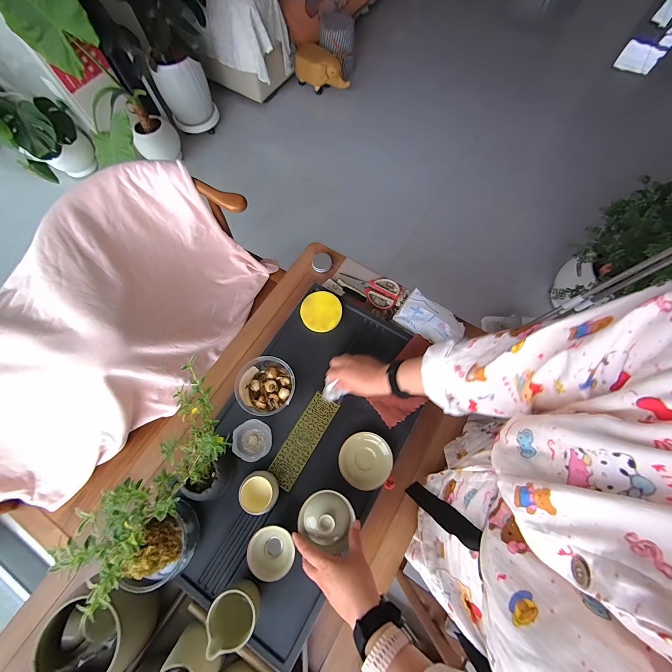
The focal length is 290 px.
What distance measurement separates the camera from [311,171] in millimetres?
2433

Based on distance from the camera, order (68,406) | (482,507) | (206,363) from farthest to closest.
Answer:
(206,363) > (68,406) > (482,507)

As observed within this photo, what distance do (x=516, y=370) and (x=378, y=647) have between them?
1.206 ft

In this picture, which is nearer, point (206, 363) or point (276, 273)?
point (206, 363)

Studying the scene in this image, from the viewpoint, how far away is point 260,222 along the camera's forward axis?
2.288m

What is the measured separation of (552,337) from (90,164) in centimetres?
266.0

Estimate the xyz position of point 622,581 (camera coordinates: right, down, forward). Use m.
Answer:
(0.163, 0.139, 0.163)

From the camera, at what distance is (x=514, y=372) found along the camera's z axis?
334 mm

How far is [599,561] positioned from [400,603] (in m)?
1.259

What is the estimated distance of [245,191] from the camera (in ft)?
7.259

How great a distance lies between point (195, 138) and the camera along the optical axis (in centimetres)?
194.4

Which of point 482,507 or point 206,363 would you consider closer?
point 482,507

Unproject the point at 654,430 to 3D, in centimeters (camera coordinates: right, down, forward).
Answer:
(20.1, 6.0, 18.1)

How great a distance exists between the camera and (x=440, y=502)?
441 mm

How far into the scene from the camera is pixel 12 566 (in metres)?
1.072

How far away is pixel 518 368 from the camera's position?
326 millimetres

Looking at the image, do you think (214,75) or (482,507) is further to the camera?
(214,75)

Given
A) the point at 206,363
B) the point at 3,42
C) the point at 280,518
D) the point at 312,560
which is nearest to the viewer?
the point at 312,560

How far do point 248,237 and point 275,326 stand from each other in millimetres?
1743

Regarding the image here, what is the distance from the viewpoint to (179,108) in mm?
1816

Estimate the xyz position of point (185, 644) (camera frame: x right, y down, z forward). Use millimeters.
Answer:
(-244, 500, 465)

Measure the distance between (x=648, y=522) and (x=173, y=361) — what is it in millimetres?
963

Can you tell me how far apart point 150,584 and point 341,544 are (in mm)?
318
